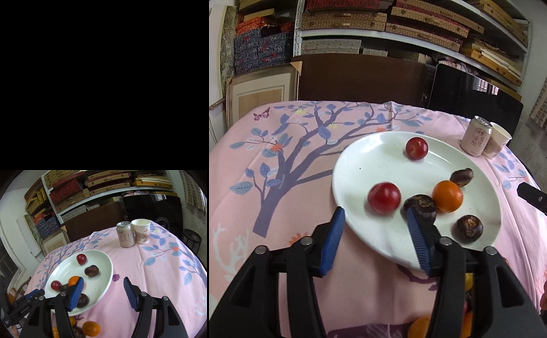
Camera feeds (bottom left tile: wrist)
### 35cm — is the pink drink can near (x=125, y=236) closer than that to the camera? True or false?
true

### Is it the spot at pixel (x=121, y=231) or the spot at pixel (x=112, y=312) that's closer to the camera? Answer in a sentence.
Looking at the spot at pixel (x=121, y=231) and the spot at pixel (x=112, y=312), what sits nearer the lens is the spot at pixel (x=112, y=312).

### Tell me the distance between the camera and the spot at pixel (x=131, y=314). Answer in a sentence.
The spot at pixel (x=131, y=314) lies at roughly 12.9cm from the camera.

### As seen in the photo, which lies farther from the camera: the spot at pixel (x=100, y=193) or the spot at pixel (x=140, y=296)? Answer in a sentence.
Of the two, the spot at pixel (x=100, y=193) and the spot at pixel (x=140, y=296), the farther is the spot at pixel (x=100, y=193).

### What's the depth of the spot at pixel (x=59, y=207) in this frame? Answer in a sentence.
From the lens, the spot at pixel (x=59, y=207) is about 83.4cm away.

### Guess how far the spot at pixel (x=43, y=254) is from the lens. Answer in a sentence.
The distance from the camera to the spot at pixel (x=43, y=254) is 123.2cm.

